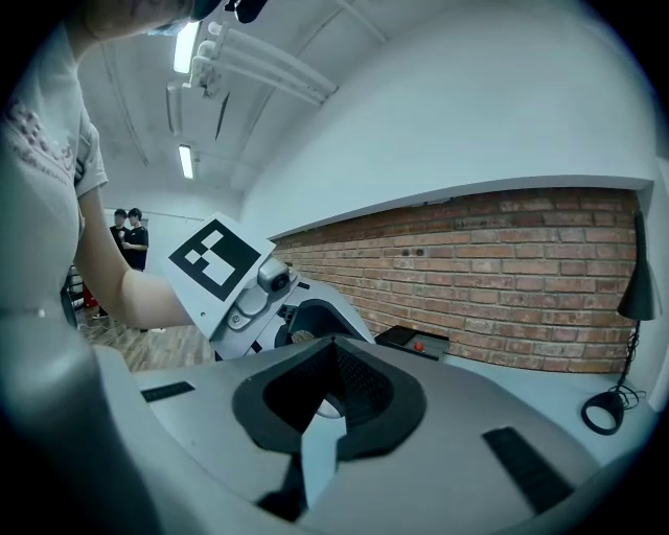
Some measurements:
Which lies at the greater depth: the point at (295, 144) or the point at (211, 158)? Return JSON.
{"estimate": "point at (211, 158)"}
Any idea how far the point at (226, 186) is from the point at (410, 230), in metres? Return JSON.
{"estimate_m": 4.08}
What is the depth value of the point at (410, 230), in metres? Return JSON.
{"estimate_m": 0.75}
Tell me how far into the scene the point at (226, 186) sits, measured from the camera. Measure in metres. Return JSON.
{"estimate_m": 3.08}
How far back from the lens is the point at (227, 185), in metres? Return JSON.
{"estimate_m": 3.06}
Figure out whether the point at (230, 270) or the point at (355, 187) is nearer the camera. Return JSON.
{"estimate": "point at (230, 270)"}
